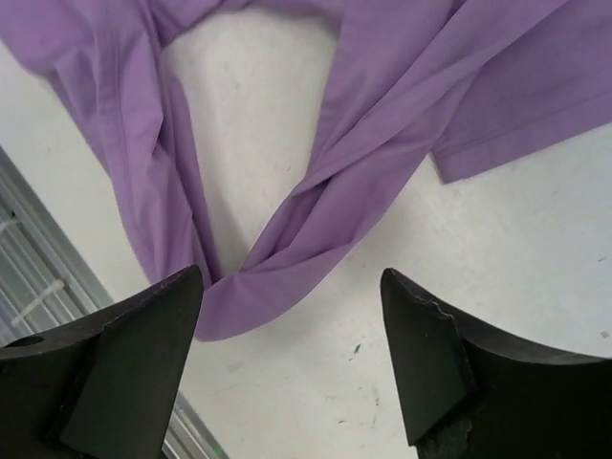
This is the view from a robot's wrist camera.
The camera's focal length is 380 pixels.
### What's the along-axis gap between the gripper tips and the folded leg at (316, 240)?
6.5 centimetres

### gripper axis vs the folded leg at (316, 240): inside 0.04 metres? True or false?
false

